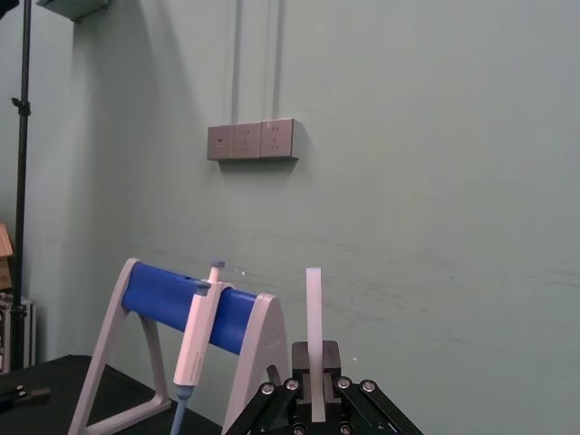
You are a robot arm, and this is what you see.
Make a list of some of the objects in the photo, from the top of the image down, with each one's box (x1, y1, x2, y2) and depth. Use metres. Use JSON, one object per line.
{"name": "black tripod pole", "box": [10, 0, 32, 370], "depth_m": 0.993}
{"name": "black plastic part", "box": [12, 98, 32, 117], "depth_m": 0.971}
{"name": "pink wall socket", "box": [260, 119, 295, 158], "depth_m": 0.812}
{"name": "pink wall socket", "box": [232, 122, 261, 159], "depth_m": 0.861}
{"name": "pink wall socket", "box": [208, 125, 234, 160], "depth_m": 0.904}
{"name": "cardboard box", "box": [0, 223, 14, 291], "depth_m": 1.488}

